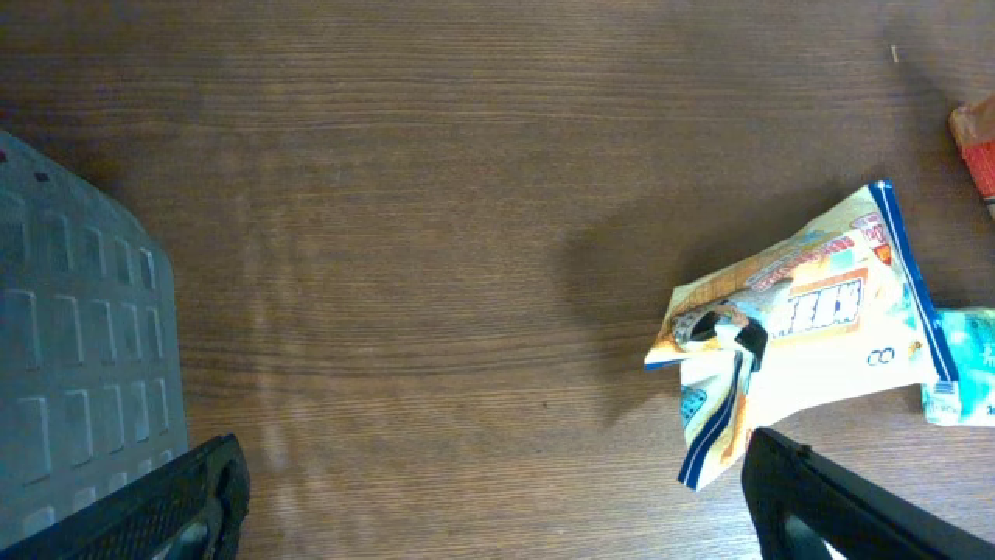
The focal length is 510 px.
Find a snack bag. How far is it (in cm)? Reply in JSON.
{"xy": [802, 329], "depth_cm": 29.7}
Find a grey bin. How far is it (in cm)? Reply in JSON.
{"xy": [90, 391], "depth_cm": 21.4}
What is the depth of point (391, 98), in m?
0.337
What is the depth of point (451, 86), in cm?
34.2
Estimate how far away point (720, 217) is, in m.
0.349
